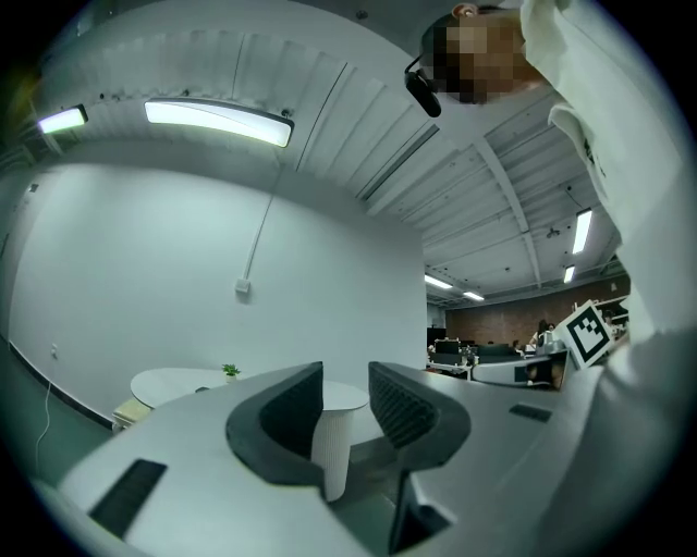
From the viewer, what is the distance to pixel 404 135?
3.642 feet

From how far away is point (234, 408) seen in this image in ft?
0.158

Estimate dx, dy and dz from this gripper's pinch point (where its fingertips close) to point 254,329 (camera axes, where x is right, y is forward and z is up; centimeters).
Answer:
(-68.2, 94.4, -29.8)

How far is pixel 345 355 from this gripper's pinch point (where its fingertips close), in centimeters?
136.3

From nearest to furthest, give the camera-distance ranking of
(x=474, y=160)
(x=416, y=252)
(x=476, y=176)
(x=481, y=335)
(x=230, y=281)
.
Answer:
(x=230, y=281) → (x=474, y=160) → (x=476, y=176) → (x=416, y=252) → (x=481, y=335)

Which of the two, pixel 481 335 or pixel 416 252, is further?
pixel 481 335

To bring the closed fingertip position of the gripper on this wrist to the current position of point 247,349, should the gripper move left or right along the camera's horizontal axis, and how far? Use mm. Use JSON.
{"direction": "left", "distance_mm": 715}

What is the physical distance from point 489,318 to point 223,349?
21.891ft

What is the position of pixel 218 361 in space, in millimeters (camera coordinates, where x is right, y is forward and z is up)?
(-885, 875, -557)

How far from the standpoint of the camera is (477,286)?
14.396 feet

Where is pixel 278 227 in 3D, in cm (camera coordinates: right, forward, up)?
(-60.9, 132.1, 45.1)

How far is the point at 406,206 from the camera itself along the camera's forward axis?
195.3 centimetres

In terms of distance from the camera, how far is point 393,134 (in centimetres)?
111.6

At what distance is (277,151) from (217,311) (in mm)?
1579

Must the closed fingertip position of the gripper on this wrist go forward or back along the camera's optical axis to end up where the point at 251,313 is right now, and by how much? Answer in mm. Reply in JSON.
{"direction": "forward", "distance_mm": 959}

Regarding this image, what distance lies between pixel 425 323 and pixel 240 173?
2.639 meters

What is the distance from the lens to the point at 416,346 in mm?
1764

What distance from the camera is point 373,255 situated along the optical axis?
176.6 cm

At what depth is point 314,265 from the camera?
1400mm

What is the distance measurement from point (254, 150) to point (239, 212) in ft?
2.565

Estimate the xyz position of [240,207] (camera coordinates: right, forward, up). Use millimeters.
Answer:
(-929, 1190, 625)

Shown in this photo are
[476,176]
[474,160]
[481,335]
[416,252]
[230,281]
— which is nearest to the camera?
[230,281]

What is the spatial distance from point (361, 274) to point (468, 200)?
5.503ft

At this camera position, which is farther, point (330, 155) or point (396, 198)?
point (396, 198)

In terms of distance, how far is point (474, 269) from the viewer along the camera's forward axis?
11.042 feet

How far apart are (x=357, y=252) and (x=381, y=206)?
0.609 meters

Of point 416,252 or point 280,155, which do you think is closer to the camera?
point 280,155
